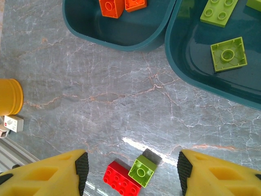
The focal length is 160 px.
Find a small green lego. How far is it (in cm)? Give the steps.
Pixel: (143, 170)
Endpoints: (135, 181), (149, 159)
Size in pixels = √((149 − 135)² + (181 − 159)²) = 26 px
True size ≈ 3.7 cm
Depth = focal length × true size / size in pixels = 160 × 3.7 / 26 = 22.8 cm
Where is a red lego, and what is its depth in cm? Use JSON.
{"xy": [120, 181], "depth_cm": 25.7}
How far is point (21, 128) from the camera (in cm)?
38.9
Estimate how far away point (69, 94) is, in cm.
32.1
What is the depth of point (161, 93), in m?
0.24
